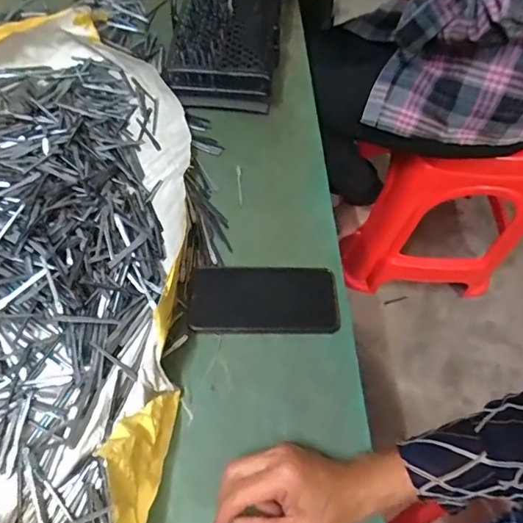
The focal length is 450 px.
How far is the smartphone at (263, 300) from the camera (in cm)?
49.8
